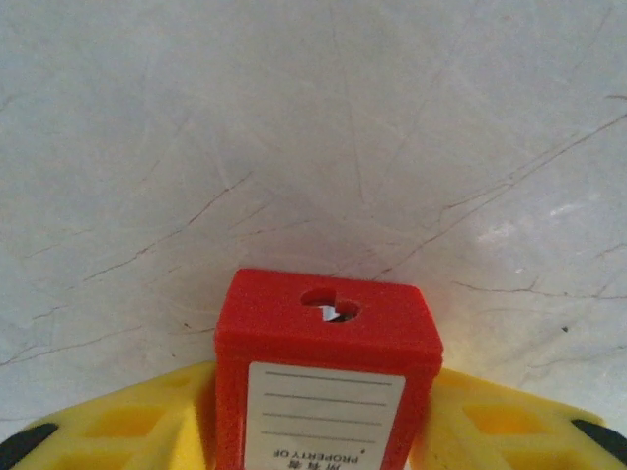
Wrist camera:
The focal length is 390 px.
Compute the depth of the keyhole at x=331, y=308 in camera coordinates. Measure in centimetres.
Answer: approx. 7.8 centimetres
Tell me which of pixel x=537, y=310 and pixel x=430, y=39 is more distant from the lens.
Answer: pixel x=537, y=310
what is distance between the red padlock at x=324, y=362 and the keyhole at x=331, y=308
Measure in centimetres.
Answer: approx. 1.5 centimetres
